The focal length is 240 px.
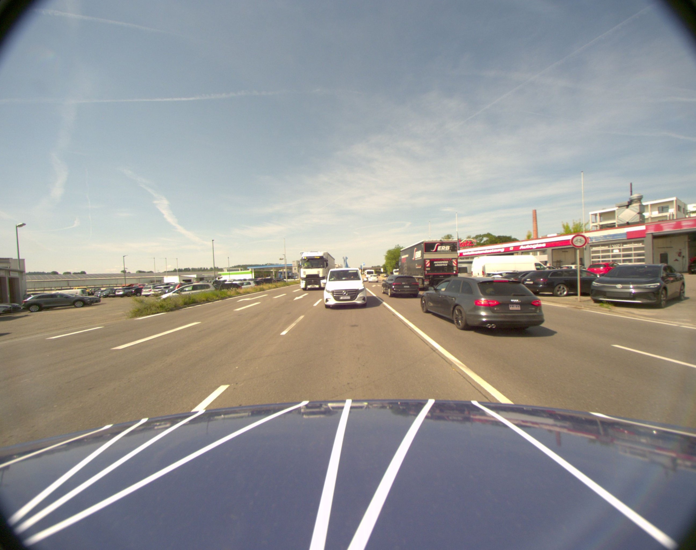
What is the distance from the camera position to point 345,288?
37.1ft

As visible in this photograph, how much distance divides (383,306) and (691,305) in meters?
12.1

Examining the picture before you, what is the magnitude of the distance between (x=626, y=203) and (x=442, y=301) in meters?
45.9

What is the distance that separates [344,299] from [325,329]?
305 centimetres

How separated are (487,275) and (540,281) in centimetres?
746

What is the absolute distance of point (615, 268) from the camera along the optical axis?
24226mm

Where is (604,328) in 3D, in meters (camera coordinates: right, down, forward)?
(7.45, 1.48, 7.14)

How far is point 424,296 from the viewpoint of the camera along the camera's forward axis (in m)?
16.9

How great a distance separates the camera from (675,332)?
21.4 ft

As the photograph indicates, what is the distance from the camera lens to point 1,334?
35.5 ft

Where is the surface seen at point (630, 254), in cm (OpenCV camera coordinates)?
(3349, -281, 2909)

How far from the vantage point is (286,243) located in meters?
41.5

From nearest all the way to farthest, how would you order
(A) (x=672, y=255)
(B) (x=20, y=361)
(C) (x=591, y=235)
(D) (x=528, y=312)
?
(D) (x=528, y=312) < (B) (x=20, y=361) < (A) (x=672, y=255) < (C) (x=591, y=235)

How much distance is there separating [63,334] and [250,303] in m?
7.67

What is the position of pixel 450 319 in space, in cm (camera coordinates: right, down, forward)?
(284, 116, 685)

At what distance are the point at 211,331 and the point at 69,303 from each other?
26100 millimetres

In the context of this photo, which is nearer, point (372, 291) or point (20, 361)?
point (20, 361)

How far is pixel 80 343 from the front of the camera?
7071mm

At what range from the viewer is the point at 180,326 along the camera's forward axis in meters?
8.85

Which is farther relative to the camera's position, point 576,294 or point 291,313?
point 576,294

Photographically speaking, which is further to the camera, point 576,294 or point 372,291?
point 372,291

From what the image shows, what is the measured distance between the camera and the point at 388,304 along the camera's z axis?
12.6 m

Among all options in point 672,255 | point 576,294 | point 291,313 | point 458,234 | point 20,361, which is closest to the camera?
point 20,361
